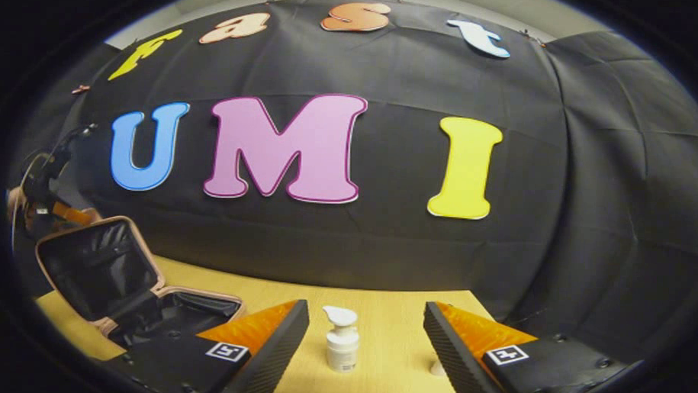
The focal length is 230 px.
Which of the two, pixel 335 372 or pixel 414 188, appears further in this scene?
pixel 414 188

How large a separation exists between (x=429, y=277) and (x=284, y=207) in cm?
40.3

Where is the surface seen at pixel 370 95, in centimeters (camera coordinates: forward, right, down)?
(42.5, 3.9, -23.6)

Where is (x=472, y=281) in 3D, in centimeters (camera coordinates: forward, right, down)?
(52.7, 34.0, 25.8)

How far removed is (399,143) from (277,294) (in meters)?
0.497

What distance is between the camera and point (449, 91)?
0.417 metres

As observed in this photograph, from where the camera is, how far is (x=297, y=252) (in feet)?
1.715

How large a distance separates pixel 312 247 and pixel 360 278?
0.150 m

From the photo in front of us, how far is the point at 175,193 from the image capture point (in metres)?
0.497

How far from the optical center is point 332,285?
0.548 meters

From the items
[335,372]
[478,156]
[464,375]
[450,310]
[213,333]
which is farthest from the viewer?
[478,156]

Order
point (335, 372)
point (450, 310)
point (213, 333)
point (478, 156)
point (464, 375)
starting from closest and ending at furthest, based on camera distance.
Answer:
point (464, 375), point (213, 333), point (450, 310), point (335, 372), point (478, 156)

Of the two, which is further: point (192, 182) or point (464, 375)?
point (192, 182)

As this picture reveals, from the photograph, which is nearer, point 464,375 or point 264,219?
point 464,375

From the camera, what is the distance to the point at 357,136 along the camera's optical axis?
446mm

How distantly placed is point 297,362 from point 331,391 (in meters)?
0.091

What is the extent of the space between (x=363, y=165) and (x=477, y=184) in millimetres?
259

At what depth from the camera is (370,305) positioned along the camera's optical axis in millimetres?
488

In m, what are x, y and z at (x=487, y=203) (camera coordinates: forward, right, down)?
(0.469, 0.320, 0.008)

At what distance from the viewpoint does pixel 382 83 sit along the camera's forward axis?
419 mm

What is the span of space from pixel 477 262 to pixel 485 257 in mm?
27

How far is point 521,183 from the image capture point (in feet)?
1.493

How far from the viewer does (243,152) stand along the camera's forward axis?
45.8 centimetres
